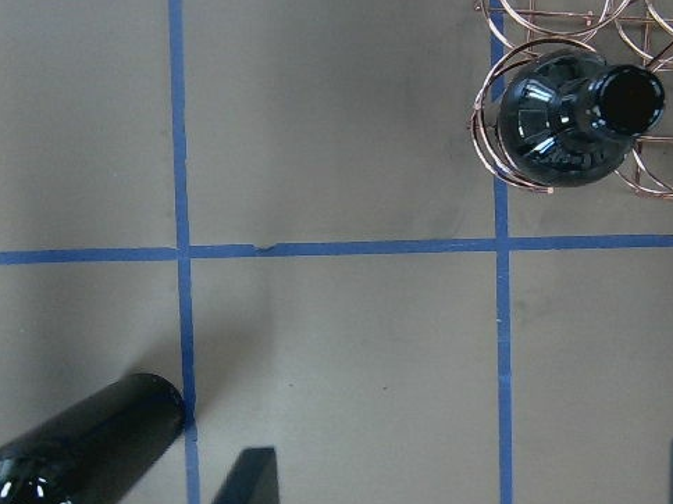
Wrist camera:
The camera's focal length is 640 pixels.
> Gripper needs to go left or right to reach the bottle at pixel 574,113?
Right.
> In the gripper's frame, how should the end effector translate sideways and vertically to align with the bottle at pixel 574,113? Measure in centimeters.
Right: 5.1 cm and up: 9.3 cm.
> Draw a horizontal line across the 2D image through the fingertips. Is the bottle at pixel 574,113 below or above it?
Above.
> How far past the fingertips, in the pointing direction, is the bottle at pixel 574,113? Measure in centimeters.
Approximately 11.6 cm.
